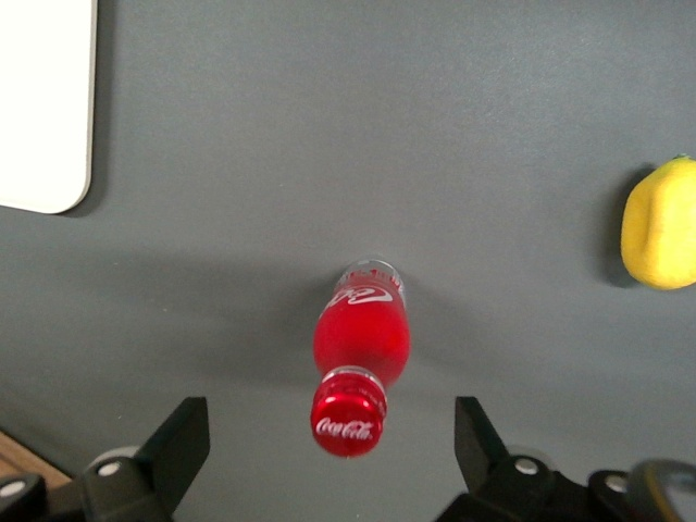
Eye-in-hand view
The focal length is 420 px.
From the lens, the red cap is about fifteen centimetres away.
